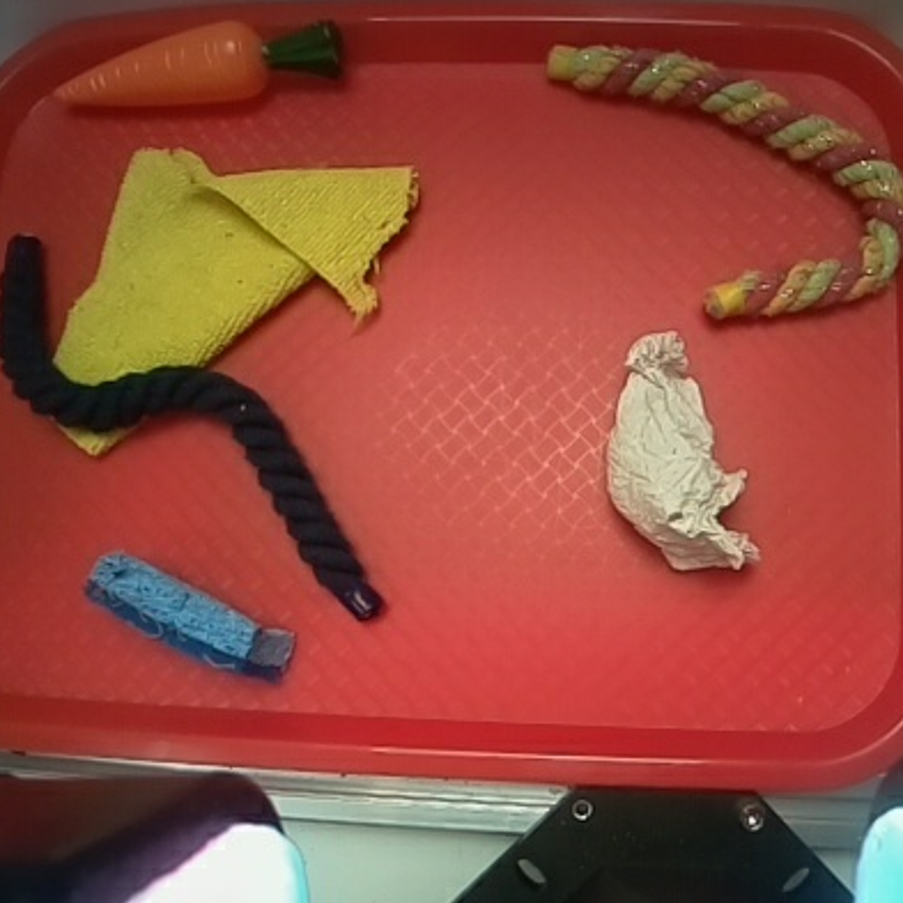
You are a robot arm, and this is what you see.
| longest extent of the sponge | 7.5 centimetres |
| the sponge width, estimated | 2.1 centimetres |
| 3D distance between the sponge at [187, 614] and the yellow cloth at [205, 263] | 13.5 centimetres |
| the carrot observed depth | 28.4 centimetres |
